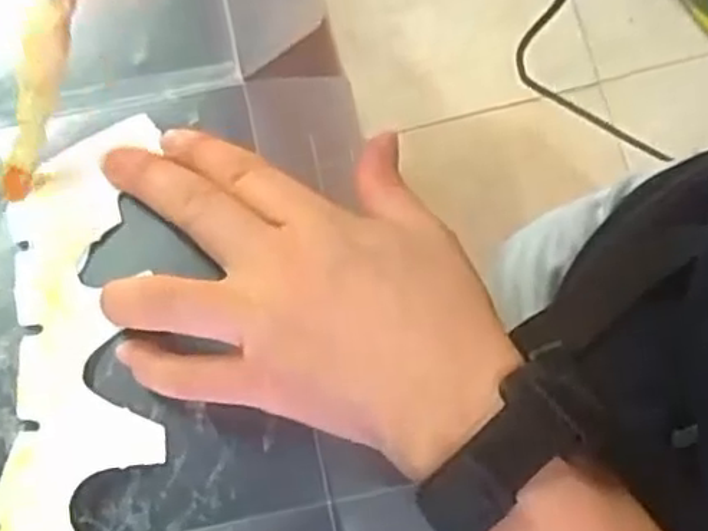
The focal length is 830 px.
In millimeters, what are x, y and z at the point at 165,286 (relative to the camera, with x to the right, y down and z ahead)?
(-61, 8, 269)

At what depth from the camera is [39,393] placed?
0.292 metres

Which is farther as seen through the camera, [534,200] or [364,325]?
[534,200]

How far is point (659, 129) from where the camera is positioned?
1.206 m

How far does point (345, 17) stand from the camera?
1208 millimetres

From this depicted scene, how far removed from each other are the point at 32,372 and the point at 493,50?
1.017 m

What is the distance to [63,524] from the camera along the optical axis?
27.1cm

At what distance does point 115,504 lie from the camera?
0.925ft

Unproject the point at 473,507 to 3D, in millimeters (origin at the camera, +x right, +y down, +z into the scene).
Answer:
(35, 71, 235)

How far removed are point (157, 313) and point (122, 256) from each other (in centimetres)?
5.1

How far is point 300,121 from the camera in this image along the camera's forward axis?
33.4 cm

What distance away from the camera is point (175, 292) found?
26.8cm

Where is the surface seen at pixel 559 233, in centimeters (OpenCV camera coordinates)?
(11.2, -1.5, 46.6)

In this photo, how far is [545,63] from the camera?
1.188 metres

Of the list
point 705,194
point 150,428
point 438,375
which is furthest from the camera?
point 705,194

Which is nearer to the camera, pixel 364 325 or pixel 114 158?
pixel 364 325

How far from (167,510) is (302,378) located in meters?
0.072

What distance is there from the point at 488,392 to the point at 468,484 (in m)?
0.030

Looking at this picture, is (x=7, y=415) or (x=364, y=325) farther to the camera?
(x=7, y=415)

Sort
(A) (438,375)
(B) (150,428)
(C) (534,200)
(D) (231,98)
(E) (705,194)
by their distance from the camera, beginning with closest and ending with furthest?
(A) (438,375)
(B) (150,428)
(D) (231,98)
(E) (705,194)
(C) (534,200)

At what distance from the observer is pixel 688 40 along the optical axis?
119.8 centimetres

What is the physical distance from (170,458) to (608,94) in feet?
3.429

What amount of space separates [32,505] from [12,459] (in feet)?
0.062
